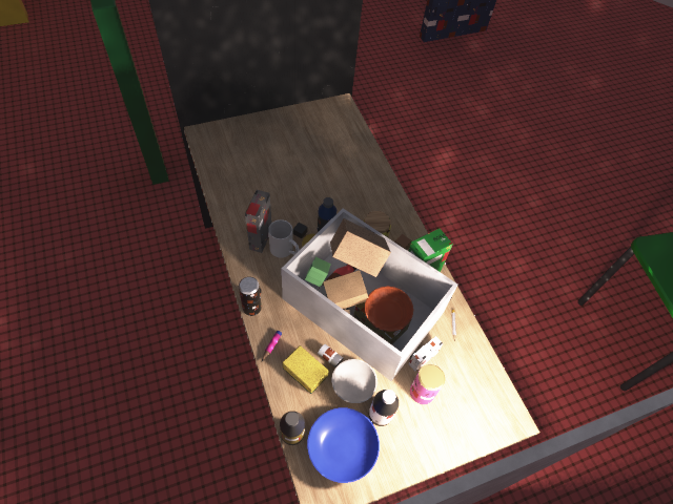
distance from camera to the battery near (330, 355)? I need it in m. 1.39
distance from camera to the sponge near (305, 369)? I need it in m. 1.36
distance from camera to the bowl near (354, 381)? I need it in m. 1.38
